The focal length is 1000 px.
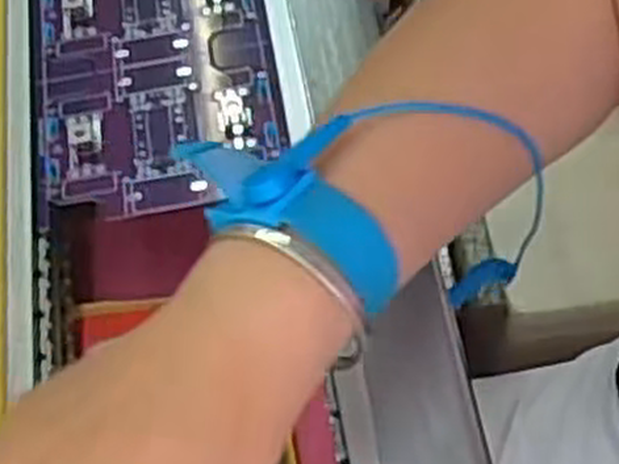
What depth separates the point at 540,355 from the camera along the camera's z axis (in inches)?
25.41

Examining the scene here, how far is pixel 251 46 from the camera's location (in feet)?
1.52

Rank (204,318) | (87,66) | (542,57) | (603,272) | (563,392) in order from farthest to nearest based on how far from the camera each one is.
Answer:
(603,272) > (563,392) > (87,66) > (542,57) > (204,318)

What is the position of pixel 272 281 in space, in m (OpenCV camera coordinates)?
(-0.010, 0.014, 0.279)

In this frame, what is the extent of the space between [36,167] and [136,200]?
4.8cm

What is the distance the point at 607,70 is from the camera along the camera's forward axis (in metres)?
0.36

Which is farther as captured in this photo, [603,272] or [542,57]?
[603,272]

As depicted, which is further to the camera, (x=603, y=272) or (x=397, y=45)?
(x=603, y=272)

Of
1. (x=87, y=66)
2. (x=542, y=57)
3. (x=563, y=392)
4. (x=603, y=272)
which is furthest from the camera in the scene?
(x=603, y=272)

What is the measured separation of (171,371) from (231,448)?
26mm

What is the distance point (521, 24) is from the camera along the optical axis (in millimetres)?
360

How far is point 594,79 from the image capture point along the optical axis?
36.1cm

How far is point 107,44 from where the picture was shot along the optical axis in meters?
0.47

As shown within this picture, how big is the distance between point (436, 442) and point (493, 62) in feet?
0.45

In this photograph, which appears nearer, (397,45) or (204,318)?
(204,318)

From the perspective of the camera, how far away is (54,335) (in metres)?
0.40

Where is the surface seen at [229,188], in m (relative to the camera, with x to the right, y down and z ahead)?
(-0.024, -0.013, 0.300)

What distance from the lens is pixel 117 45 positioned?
1.547 ft

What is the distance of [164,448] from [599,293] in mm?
422

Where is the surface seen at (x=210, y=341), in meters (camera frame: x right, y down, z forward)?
(-0.027, 0.030, 0.270)

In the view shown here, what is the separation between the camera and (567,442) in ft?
1.65

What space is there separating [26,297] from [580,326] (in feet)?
1.22

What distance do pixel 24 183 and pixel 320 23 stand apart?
0.15 metres
